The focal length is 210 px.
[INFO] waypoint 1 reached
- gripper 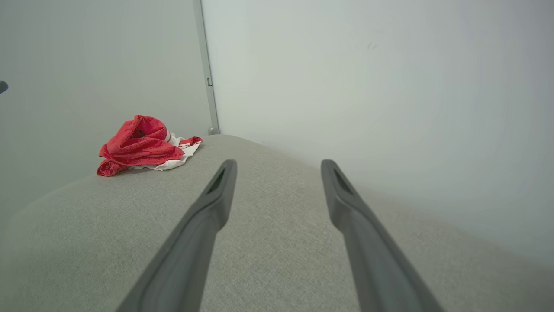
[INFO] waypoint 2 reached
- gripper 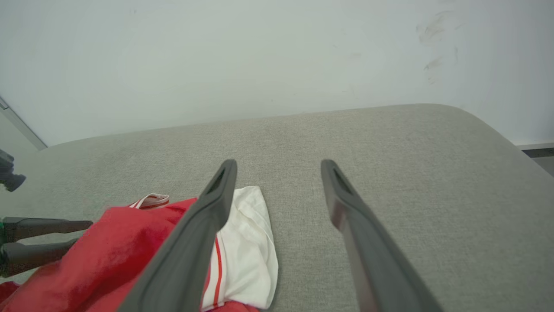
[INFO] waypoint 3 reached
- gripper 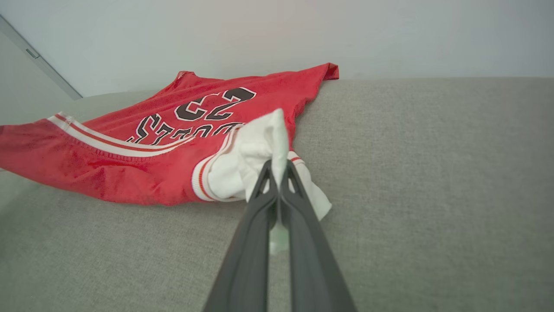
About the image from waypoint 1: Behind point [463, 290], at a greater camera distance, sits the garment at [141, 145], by 0.21m.
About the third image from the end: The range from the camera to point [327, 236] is 0.29m.
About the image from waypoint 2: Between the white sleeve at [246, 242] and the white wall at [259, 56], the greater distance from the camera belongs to the white wall.
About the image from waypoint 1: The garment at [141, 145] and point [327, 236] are 0.41m apart.
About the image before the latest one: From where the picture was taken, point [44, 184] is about 0.39m away.
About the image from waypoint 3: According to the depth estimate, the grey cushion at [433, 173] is 0.18m from the camera.
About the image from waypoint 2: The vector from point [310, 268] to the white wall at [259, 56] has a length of 0.52m.
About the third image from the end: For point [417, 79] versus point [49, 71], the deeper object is point [49, 71].
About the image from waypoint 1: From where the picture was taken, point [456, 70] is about 0.38m away.
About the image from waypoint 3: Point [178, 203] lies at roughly 0.19m from the camera.
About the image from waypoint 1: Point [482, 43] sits 0.35m from the camera.
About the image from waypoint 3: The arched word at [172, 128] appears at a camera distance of 0.29m.
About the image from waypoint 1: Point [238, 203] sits 0.35m from the camera.
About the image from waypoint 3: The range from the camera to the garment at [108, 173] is 0.23m.
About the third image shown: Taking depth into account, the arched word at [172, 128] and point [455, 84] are 0.37m apart.
